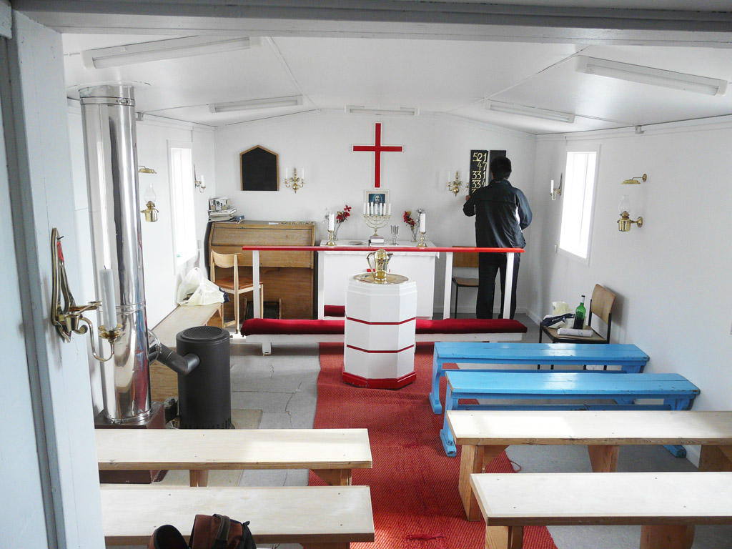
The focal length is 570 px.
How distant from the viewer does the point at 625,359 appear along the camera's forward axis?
425 cm

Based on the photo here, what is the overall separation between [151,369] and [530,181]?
17.1 ft

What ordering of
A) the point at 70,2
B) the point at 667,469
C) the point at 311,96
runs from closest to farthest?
1. the point at 70,2
2. the point at 667,469
3. the point at 311,96

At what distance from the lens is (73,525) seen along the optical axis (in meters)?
1.44

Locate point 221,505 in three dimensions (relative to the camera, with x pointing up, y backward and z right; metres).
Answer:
(-0.92, -2.27, -0.58)

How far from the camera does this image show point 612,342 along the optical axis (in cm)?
500

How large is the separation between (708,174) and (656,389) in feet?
4.72

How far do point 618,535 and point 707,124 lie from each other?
2.61 meters

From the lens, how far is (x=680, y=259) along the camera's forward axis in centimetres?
397

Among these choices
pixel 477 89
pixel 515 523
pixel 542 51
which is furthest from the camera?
pixel 477 89

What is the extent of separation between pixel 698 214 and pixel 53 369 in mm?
3888

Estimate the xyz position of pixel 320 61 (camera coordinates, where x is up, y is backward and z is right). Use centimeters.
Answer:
(124, -330, -26)

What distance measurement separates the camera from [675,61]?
2.52 meters

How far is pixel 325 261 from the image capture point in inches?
262

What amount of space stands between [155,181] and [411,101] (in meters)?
2.45

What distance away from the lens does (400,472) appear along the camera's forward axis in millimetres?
3512

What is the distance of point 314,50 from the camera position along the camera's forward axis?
2982 millimetres

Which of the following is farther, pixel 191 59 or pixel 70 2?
pixel 191 59

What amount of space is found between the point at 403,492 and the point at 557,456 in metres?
1.15

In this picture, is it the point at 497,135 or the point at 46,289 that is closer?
the point at 46,289

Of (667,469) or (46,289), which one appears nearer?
(46,289)

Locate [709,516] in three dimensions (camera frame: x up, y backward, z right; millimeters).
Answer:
(-960, -2258, 1363)

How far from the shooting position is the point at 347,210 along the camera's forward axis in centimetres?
738
